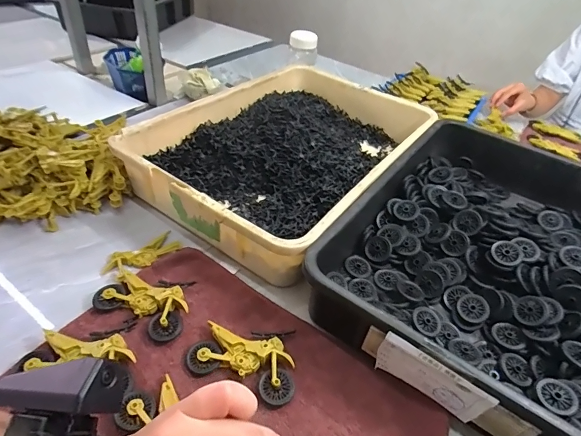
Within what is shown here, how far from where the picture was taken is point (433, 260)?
1.707 ft

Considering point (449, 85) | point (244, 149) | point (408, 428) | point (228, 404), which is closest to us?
point (228, 404)

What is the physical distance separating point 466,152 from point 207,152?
49.4 centimetres

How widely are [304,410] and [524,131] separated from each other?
90.7cm

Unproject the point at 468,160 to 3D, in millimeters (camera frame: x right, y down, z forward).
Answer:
(348, -112, 731)

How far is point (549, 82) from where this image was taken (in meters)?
1.099

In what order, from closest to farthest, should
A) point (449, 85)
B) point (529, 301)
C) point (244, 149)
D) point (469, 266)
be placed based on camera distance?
point (529, 301), point (469, 266), point (244, 149), point (449, 85)

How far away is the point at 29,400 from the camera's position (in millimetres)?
208

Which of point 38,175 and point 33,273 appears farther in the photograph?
point 38,175

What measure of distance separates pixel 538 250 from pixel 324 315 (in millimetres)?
300

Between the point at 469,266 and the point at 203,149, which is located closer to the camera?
the point at 469,266

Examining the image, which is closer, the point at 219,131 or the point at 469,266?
the point at 469,266

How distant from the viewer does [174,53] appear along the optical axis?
1.104m

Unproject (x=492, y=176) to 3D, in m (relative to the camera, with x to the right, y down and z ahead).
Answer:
(0.392, -0.081, 0.725)

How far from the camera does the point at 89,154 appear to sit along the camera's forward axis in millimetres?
555

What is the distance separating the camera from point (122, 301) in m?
0.446

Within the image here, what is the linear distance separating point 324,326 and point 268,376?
0.094 metres

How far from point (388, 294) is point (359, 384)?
0.132 meters

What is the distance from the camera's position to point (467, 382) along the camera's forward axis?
13.19 inches

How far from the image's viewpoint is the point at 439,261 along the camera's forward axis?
1.694 ft

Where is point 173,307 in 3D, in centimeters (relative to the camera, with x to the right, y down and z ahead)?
(-14.0, 10.7, 44.6)

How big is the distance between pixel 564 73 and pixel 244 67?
92.2 centimetres

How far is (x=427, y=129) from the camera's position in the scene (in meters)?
0.695
